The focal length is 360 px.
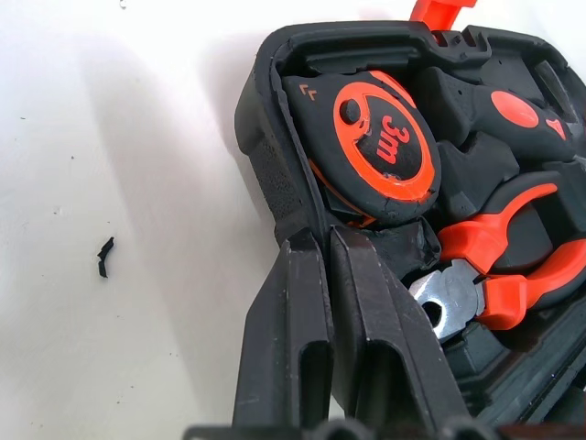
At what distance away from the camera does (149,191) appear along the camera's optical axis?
0.393ft

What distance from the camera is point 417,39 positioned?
0.145m

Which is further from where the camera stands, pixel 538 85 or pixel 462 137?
pixel 538 85

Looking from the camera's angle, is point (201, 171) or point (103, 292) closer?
point (103, 292)

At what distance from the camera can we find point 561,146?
17.4 centimetres

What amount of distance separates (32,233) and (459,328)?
133 millimetres

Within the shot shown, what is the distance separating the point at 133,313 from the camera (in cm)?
10.7

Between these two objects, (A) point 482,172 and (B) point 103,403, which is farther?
(A) point 482,172

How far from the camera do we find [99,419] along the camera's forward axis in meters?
0.096

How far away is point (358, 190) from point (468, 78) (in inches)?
4.01

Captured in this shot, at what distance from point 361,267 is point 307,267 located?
0.011 m

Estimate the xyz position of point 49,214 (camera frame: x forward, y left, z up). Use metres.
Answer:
(0.106, 0.072, 0.002)

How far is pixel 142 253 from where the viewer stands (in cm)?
11.3

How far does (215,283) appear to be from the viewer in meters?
0.118

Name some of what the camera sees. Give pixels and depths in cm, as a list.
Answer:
- tape measure (385, 137): 11.7 cm

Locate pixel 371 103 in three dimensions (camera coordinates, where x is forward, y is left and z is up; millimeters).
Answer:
(119, -26, 39)

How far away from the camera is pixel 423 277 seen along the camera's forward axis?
0.383 feet

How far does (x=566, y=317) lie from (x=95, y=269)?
0.552ft
